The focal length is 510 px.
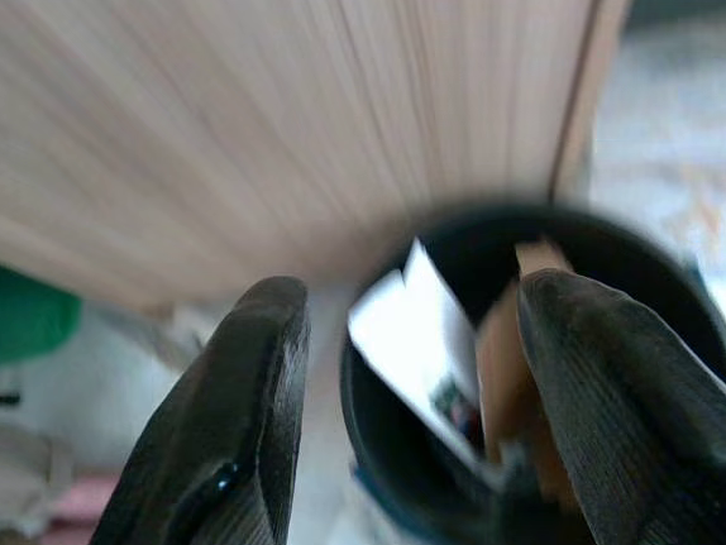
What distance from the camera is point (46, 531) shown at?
2.204 ft

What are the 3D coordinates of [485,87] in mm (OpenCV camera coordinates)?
(76, -116, 321)

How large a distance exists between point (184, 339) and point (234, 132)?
550 millimetres

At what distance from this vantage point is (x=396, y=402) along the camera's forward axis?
0.491 meters

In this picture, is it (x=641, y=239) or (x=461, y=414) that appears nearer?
(x=641, y=239)

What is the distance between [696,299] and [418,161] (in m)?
0.232

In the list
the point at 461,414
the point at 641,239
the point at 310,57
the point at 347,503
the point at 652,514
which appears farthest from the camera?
the point at 347,503

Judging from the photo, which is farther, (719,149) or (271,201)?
(719,149)

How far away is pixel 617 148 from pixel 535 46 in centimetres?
50.9

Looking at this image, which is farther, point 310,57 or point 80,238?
point 80,238

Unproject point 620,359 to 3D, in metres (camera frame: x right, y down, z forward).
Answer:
(0.033, 0.011, 0.066)

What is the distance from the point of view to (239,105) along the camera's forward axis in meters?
0.316

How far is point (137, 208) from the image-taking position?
0.432 meters

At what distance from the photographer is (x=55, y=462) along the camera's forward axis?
612 millimetres

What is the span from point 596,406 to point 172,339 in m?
0.824

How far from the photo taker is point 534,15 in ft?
0.877

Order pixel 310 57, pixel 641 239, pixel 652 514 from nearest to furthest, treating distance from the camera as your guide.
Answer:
pixel 652 514, pixel 310 57, pixel 641 239

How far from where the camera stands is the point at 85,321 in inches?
33.86

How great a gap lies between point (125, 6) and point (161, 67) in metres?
0.042

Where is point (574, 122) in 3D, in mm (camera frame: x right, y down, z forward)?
(152, -108, 367)

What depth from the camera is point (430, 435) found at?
52.6 cm

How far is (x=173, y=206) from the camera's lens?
1.427 ft

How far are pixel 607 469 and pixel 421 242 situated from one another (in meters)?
0.381
